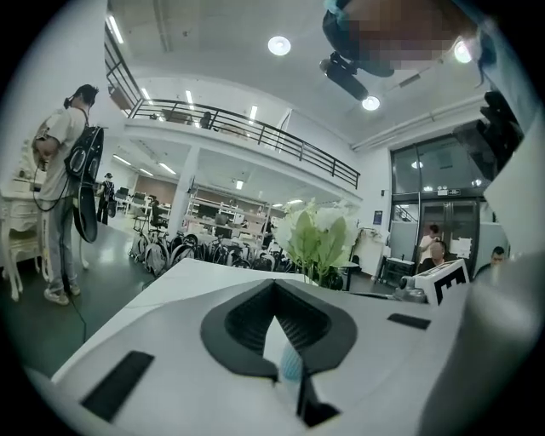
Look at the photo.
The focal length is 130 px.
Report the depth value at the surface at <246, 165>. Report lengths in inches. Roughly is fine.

about 126 in

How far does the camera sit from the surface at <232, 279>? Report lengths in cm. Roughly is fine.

about 52 cm

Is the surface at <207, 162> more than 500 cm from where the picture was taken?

no

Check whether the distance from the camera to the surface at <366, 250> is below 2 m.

no

